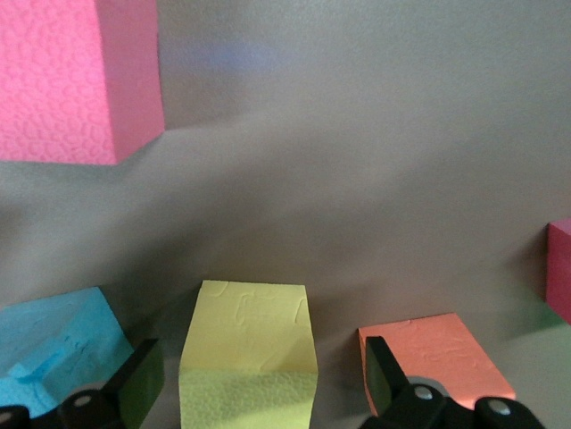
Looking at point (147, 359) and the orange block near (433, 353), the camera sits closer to point (147, 359).
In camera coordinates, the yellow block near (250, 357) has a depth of 0.153 meters.
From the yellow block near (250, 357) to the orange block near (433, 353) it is 0.106 meters.
